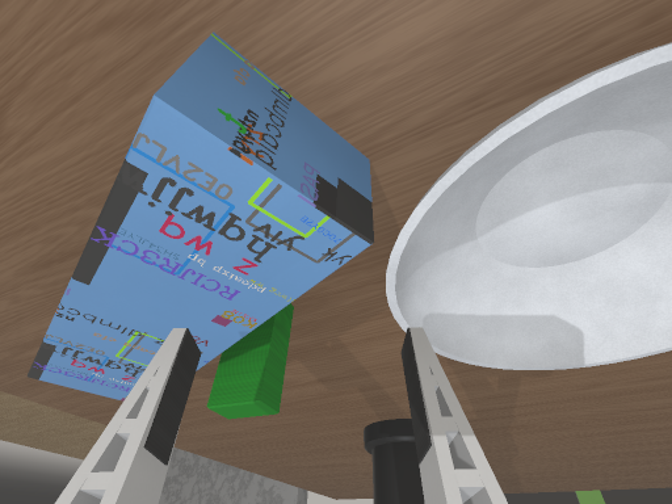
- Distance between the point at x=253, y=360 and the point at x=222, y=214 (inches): 4.1 inches
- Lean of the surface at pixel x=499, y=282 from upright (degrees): 56 degrees
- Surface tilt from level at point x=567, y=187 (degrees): 0 degrees
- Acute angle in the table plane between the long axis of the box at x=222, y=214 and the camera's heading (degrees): 39 degrees
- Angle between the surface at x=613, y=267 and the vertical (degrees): 56 degrees
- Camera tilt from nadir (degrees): 47 degrees
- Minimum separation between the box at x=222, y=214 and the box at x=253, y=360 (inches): 0.3 inches
